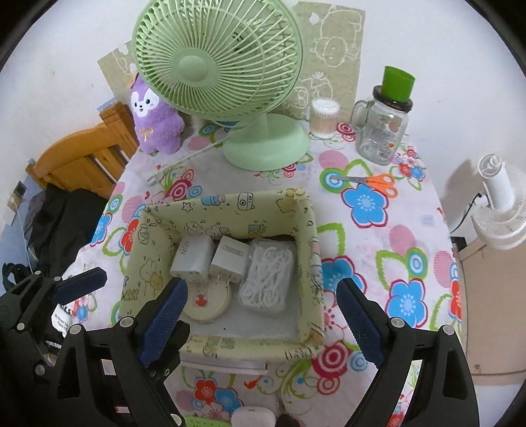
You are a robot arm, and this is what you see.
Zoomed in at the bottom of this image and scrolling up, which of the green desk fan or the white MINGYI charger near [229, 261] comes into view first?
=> the white MINGYI charger
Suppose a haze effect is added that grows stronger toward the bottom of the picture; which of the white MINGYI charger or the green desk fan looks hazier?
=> the white MINGYI charger
